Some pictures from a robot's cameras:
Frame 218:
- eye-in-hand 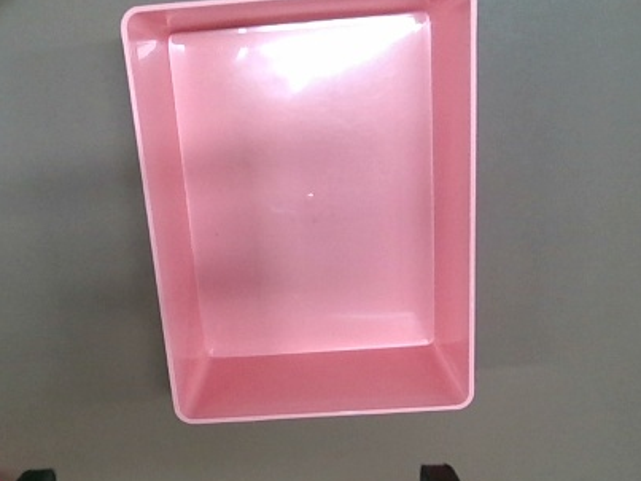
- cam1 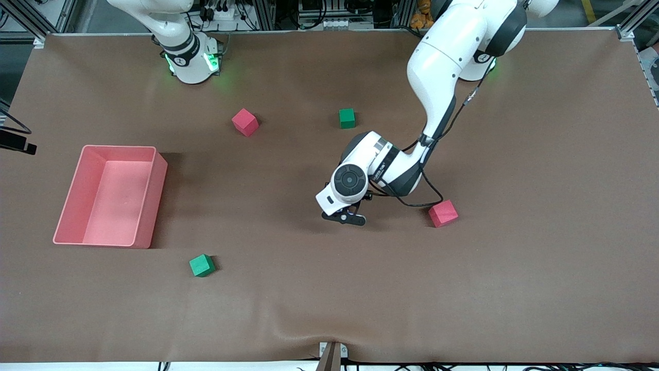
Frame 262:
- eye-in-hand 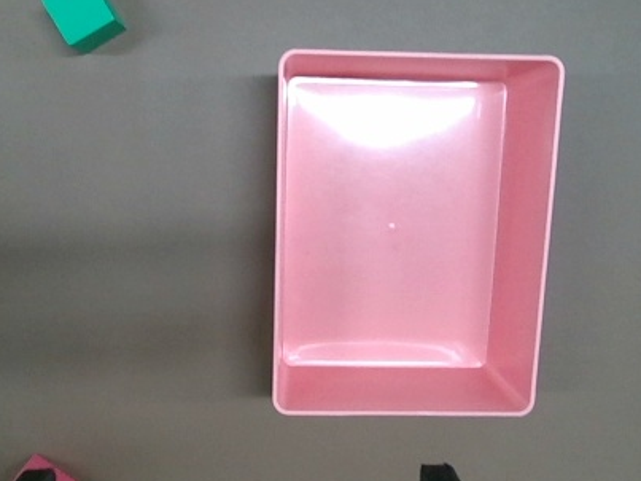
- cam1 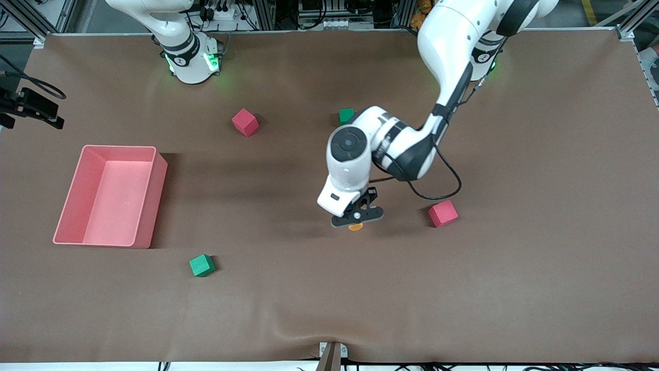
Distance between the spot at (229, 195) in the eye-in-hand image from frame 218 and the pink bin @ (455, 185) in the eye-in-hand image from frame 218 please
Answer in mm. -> Approximately 196 millimeters
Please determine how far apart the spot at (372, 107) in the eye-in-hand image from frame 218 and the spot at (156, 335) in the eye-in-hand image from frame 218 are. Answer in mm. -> Approximately 292 millimeters
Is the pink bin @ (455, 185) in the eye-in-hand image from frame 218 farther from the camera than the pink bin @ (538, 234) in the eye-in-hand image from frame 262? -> Nope
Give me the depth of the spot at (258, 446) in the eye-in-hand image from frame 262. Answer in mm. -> Approximately 668 millimeters
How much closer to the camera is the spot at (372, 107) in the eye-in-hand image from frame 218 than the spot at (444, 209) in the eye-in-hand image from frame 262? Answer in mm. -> 113 millimeters
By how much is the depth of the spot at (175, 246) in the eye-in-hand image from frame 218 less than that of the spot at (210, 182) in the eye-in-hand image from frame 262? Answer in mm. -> 110 millimeters
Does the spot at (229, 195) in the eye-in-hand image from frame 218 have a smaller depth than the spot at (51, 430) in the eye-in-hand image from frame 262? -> Yep
